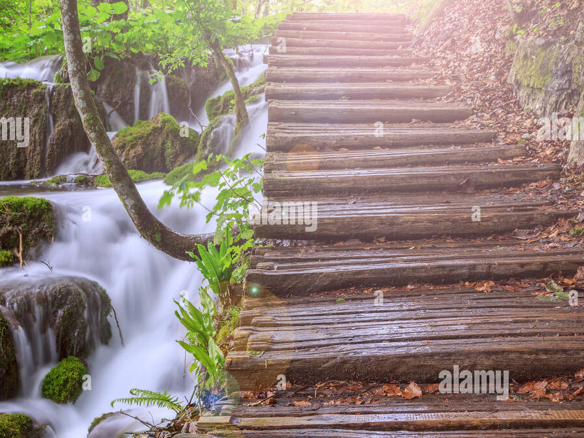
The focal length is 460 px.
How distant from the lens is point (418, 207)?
4.54m

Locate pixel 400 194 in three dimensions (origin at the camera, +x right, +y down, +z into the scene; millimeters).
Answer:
(1166, -259, 4995)

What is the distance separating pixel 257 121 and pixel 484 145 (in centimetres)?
416

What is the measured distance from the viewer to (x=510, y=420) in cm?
235

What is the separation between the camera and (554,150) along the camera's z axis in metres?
5.09

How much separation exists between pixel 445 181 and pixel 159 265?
411cm

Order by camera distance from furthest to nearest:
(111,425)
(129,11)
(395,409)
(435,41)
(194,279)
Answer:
1. (129,11)
2. (435,41)
3. (194,279)
4. (111,425)
5. (395,409)

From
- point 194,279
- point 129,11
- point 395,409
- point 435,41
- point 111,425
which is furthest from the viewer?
point 129,11

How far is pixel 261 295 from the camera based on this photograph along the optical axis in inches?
146

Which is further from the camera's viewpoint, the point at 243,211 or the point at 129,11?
the point at 129,11

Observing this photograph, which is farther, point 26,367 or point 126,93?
point 126,93

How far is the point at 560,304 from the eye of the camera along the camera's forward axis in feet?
10.8

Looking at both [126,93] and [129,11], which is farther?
[129,11]

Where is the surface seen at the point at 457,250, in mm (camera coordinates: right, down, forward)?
(1451, 285, 4027)

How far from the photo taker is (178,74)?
10977mm

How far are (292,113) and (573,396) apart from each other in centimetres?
493

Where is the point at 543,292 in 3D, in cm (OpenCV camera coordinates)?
(190, 57, 347)

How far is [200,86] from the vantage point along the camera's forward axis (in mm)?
11083

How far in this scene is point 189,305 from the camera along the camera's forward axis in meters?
3.45

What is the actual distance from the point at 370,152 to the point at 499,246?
2.04 m

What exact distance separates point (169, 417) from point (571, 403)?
358cm

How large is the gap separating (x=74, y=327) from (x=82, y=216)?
206 cm

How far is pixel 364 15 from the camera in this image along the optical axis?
1104 centimetres
